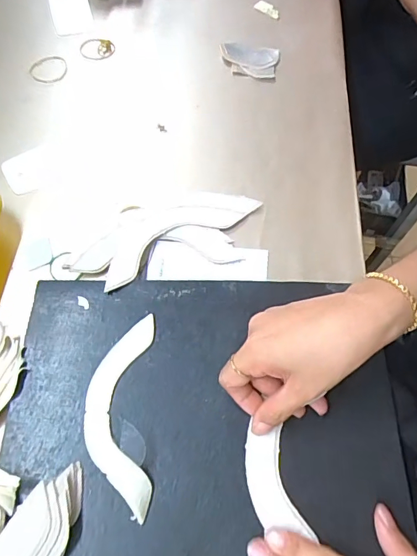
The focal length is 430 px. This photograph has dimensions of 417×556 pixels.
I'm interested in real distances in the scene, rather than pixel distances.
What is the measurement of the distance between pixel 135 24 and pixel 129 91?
123 millimetres

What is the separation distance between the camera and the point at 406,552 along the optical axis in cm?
28.6

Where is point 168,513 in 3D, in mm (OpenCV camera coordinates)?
(-28, 166, 313)

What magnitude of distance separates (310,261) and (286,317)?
0.13 m

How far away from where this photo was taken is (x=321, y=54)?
565mm

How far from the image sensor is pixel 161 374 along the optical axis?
356mm

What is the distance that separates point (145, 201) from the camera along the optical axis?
449 millimetres

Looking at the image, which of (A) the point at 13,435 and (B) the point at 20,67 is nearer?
(A) the point at 13,435

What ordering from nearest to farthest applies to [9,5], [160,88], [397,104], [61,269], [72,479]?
[72,479] < [61,269] < [160,88] < [9,5] < [397,104]

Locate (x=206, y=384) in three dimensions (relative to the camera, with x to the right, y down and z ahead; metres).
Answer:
(-0.002, 0.086, 0.354)

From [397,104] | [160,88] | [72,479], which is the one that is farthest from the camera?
[397,104]

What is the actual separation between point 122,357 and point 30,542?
13.5cm

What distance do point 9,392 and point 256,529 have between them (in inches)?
8.31

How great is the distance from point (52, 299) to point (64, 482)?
147mm

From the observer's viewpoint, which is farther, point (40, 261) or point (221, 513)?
point (40, 261)

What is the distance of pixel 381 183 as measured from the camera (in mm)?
1134

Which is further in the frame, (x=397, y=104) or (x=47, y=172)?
(x=397, y=104)

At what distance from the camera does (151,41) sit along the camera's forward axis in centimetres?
55.0

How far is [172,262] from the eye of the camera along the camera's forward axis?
0.42 m

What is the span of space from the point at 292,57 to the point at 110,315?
0.42 meters

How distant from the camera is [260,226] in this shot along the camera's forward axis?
446 mm

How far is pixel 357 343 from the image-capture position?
0.29 metres

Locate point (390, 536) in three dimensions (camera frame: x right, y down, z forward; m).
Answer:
(0.121, 0.171, 0.295)
